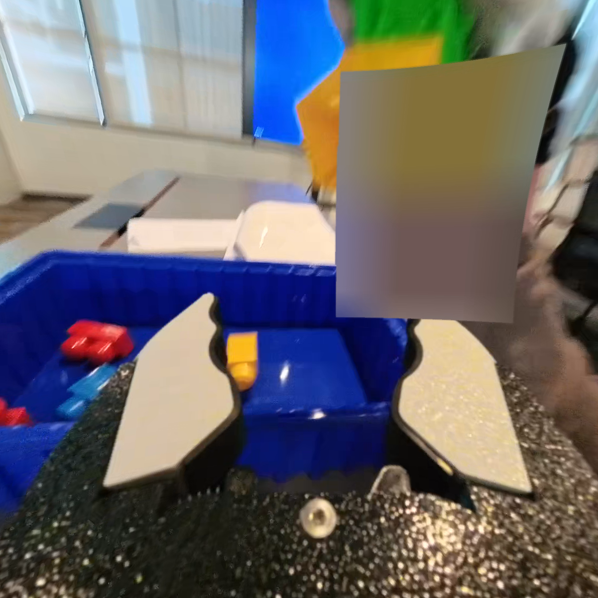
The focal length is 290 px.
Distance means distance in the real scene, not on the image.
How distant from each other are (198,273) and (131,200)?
0.768m

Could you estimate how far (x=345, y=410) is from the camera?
0.208 metres

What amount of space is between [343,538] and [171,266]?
1.323ft

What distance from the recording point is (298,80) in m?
2.192

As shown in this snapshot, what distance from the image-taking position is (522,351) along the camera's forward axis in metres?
0.202

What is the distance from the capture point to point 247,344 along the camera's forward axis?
0.361 metres

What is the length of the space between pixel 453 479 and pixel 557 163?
18.547 feet

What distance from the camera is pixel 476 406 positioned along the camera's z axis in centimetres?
7.0

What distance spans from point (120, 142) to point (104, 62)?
26.31 inches

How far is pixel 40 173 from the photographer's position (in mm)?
3339

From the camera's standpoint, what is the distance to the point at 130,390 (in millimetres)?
79

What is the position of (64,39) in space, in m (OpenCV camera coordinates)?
(-2.139, -2.366, 2.982)

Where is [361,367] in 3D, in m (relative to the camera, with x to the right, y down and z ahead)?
(0.086, 0.096, 0.390)

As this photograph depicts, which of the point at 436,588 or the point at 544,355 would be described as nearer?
the point at 436,588

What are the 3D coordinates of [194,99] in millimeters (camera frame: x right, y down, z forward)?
(-1094, -2098, 3325)

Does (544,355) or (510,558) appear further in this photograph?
(544,355)

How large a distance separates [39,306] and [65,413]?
0.144 meters

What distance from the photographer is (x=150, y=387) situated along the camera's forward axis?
0.079 metres

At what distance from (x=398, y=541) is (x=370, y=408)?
0.177m

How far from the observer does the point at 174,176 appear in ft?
4.724
